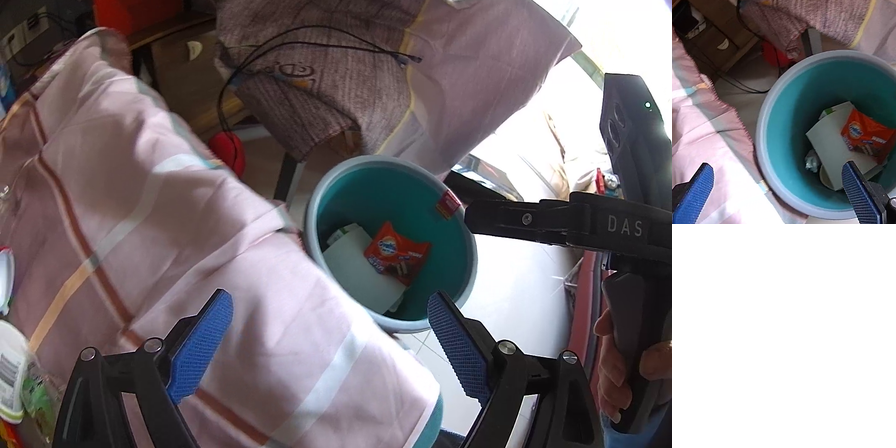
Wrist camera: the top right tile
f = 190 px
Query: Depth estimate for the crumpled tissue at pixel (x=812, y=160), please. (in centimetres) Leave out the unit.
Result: 38.7
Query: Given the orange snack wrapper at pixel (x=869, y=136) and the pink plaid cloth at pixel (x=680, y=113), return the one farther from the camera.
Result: orange snack wrapper
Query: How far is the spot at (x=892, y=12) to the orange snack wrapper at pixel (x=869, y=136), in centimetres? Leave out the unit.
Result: 24.0
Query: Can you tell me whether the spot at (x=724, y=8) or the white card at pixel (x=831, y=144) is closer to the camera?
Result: white card at pixel (x=831, y=144)
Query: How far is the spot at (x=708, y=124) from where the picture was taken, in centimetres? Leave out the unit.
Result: 24.0
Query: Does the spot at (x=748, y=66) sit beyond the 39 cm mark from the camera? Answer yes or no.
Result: Yes
